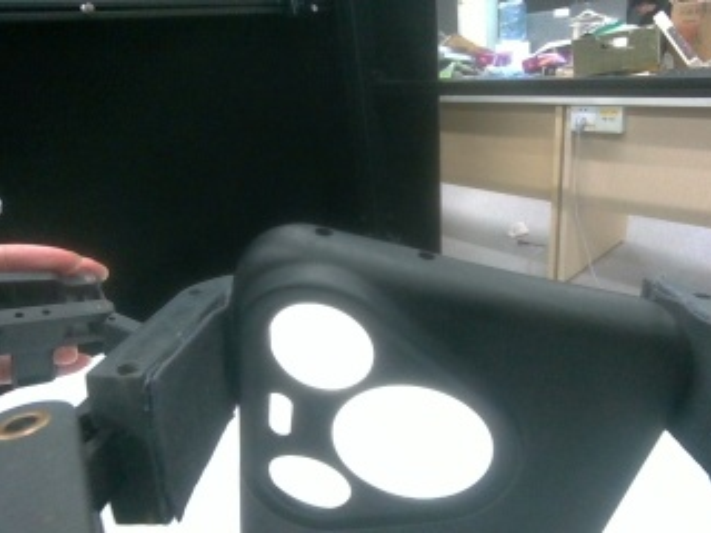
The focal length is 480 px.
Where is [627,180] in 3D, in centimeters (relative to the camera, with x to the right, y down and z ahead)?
(87.3, -27.5, 147.6)

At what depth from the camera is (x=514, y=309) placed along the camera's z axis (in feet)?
0.26

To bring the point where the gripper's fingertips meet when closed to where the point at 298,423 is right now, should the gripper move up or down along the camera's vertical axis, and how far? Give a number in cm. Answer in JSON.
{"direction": "down", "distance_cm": 2.2}

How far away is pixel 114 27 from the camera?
112.7 centimetres

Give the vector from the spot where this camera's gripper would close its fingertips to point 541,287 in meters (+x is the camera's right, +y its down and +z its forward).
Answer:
(0.014, -0.003, -0.031)

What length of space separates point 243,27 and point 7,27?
1.681 ft

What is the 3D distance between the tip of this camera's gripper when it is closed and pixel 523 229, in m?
2.39

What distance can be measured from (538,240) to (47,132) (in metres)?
1.91

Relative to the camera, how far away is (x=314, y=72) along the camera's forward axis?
145.9cm

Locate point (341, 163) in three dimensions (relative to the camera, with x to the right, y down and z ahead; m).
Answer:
(-0.043, -0.342, 1.610)

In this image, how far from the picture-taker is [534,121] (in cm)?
161.8

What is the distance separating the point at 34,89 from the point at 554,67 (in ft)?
5.22

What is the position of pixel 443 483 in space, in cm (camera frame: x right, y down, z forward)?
(1.7, 4.1, 8.9)

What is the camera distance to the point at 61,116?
3.609ft

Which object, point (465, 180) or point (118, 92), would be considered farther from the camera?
point (465, 180)

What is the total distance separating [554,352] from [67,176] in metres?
1.26

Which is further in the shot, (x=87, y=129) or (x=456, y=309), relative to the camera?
(x=87, y=129)

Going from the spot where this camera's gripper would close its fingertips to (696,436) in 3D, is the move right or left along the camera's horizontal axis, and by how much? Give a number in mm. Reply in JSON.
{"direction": "right", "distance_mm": 42}

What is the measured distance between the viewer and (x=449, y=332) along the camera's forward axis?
0.265 feet

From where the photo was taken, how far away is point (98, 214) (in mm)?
1179

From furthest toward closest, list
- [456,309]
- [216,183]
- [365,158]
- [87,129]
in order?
[365,158] → [216,183] → [87,129] → [456,309]

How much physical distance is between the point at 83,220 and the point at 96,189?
0.08 m

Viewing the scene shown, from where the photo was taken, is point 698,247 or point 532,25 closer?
point 698,247

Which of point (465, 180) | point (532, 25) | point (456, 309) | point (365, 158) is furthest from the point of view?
point (532, 25)

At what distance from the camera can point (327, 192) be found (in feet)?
5.27

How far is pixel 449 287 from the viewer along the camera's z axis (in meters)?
0.08
